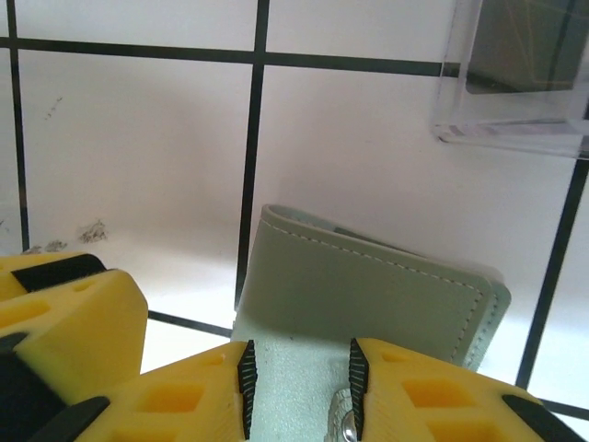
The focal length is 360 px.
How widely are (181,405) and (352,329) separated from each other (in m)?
0.057

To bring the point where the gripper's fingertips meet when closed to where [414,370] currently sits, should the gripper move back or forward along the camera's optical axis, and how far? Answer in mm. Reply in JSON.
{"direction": "back", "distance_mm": 20}

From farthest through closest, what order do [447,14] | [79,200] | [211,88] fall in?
[79,200] > [211,88] > [447,14]

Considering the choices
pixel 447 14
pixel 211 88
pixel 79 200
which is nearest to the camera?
pixel 447 14

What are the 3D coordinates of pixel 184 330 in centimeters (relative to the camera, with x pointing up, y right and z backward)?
(-4.2, -4.4, -14.6)

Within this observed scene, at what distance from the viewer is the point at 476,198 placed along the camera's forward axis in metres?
0.111

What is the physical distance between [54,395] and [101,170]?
3.74 inches

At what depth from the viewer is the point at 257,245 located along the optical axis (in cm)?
11.7

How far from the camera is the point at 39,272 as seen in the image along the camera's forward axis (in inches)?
4.04

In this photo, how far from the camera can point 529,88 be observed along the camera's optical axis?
10.2 centimetres

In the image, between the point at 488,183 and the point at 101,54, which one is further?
the point at 101,54

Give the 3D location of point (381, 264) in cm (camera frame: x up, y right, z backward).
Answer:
(-1.2, 2.6, -10.8)

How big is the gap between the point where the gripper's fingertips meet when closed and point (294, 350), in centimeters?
2.6

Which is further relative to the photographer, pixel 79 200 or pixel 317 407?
pixel 79 200

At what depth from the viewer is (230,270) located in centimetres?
13.6

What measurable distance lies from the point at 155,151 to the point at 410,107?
9.0 centimetres

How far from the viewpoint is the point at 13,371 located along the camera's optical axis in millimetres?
61

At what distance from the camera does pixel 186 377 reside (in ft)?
0.237

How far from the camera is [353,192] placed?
120mm

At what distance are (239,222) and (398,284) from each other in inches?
2.31

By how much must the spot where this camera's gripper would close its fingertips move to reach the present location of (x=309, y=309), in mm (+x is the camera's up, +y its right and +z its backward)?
(8, 3, -21)

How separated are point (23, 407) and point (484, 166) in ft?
0.409

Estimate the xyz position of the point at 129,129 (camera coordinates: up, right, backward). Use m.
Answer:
(0.035, -0.061, -0.134)

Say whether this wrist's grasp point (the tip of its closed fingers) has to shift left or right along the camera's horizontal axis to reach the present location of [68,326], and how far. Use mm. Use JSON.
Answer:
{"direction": "left", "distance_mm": 47}

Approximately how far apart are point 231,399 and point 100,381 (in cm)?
2.9

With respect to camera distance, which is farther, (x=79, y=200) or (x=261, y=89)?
(x=79, y=200)

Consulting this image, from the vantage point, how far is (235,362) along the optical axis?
7.8 centimetres
